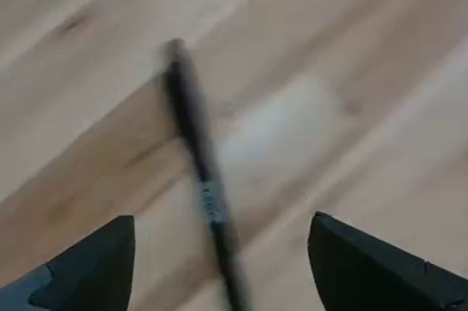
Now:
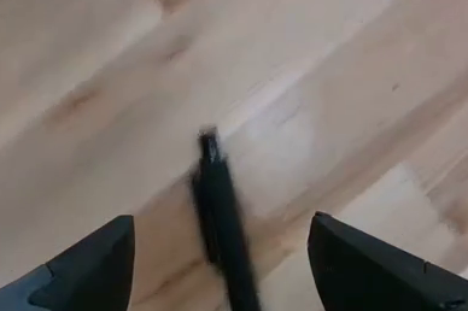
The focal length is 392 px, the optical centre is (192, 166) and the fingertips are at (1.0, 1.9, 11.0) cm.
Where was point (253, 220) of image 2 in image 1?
[212, 105]
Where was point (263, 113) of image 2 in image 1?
[215, 30]
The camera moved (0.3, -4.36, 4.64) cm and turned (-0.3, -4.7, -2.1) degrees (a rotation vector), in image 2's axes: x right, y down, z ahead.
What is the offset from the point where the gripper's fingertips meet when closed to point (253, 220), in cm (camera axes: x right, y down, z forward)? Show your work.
Same point in image 1: (212, 105)
Lens distortion: small
With the camera's turn undone = (212, 105) rotated by (0.3, 4.7, 2.1) degrees = (247, 104)
Shift in y = 104 - 220 = -116 px
Pixels from centre = 104 - 166 = -62 px
Depth = (focal length * move down - pixels from centre * move ahead) / shift = (392 * (-4.36) - (-62) * 4.64) / (-116) = (-1709.12 - (-287.68)) / (-116) = -1421.44 / (-116) = 12.3 cm
Right of the camera = (x - centre x) * depth / focal length = (253 - 192) * 12.3 / 392 = 1.9 cm
Down from the camera = (y - centre y) * depth / focal length = (220 - 166) * 12.3 / 392 = 1.7 cm
From the fingertips = (right, down, depth) - fingertips = (1.9, 1.7, 12.3) - (1.0, 1.9, 11.0) = (0.9, -0.2, 1.3) cm
Would the fingertips close on that exact spot? maybe
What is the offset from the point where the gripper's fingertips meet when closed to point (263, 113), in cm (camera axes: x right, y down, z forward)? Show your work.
Same point in image 1: (215, 30)
Lens distortion: small
With the camera's turn undone = (215, 30) rotated by (0.3, 4.7, 2.1) degrees = (253, 28)
Shift in y = 28 - 113 = -85 px
Pixels from centre = 28 - 166 = -138 px
Depth = (focal length * move down - pixels from centre * move ahead) / shift = (392 * (-4.36) - (-138) * 4.64) / (-85) = (-1709.12 - (-640.32)) / (-85) = -1068.8 / (-85) = 12.6 cm
Right of the camera = (x - centre x) * depth / focal length = (263 - 192) * 12.6 / 392 = 2.3 cm
Down from the camera = (y - centre y) * depth / focal length = (113 - 166) * 12.6 / 392 = -1.7 cm
From the fingertips = (right, down, depth) - fingertips = (2.3, -1.7, 12.6) - (1.0, 1.9, 11.0) = (1.3, -3.6, 1.6) cm
Would the fingertips close on that exact spot? no
